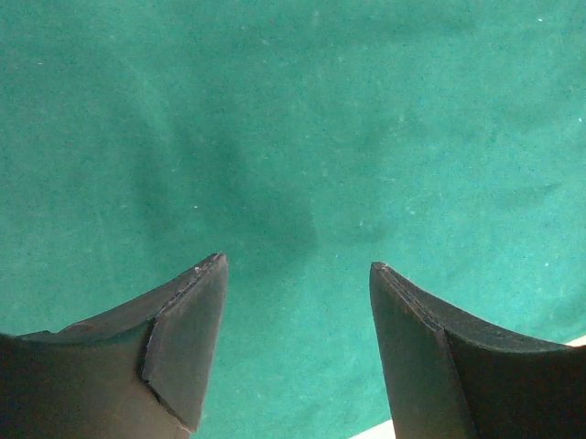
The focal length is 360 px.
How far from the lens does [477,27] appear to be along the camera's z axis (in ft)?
0.598

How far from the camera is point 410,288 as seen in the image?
0.108 metres

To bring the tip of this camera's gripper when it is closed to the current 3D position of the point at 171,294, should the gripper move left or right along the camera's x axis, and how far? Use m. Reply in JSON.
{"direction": "left", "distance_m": 0.034}

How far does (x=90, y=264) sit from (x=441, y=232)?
184 mm

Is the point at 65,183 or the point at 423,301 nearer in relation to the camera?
the point at 423,301

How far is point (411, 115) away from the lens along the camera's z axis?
184mm

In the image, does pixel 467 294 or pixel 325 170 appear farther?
pixel 467 294

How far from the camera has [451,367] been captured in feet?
0.228

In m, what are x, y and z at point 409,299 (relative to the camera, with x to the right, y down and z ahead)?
(0.031, 0.021, 0.099)

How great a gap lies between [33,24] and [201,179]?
0.268 ft

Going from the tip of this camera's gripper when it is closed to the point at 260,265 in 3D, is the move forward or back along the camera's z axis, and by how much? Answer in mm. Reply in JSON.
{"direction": "forward", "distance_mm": 31}

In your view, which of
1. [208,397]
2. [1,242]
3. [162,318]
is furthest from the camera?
[208,397]

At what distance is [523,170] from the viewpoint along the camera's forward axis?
0.706 ft

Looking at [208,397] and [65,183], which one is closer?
[65,183]

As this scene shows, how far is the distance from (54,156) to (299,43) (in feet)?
0.372

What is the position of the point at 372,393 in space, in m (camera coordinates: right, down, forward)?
(0.046, 0.107, 0.223)

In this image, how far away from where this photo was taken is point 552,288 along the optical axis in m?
0.249

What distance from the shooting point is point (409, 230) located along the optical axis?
0.202 metres

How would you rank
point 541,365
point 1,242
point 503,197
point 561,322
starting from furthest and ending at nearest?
point 561,322 → point 503,197 → point 1,242 → point 541,365

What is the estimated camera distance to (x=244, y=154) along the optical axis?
0.537 feet

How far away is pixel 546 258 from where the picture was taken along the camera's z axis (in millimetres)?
241

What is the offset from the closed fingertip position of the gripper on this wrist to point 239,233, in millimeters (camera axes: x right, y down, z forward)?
(-28, -13, 23)

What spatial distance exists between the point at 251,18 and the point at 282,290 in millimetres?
128

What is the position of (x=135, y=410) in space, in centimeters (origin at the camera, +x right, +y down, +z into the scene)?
(-3.2, 3.7, 7.1)

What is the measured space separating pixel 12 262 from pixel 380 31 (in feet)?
0.629

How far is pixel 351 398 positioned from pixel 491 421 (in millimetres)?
175

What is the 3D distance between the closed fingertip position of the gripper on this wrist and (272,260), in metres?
0.034
